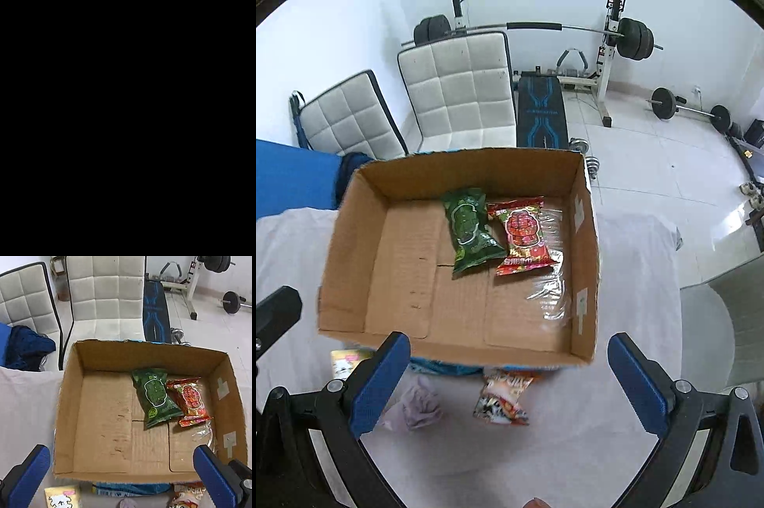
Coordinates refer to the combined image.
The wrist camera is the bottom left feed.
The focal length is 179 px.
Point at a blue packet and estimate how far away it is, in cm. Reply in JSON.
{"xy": [128, 488], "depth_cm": 30.9}
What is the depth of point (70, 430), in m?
0.329
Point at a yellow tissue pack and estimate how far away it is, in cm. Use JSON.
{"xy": [65, 507], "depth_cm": 26.4}
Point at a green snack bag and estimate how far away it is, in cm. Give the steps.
Pixel: (155, 396)
Endpoints: (143, 368), (164, 421)
Size in pixels = sqrt((164 - 143)^2 + (421 - 368)^2) = 57 px
True size: about 12.6 cm
Depth = focal length * true size / size in pixels = 179 * 12.6 / 57 = 39.6 cm
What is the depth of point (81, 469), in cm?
32.8
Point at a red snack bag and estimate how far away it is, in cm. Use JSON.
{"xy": [190, 400], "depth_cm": 36.2}
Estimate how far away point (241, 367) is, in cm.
132.5
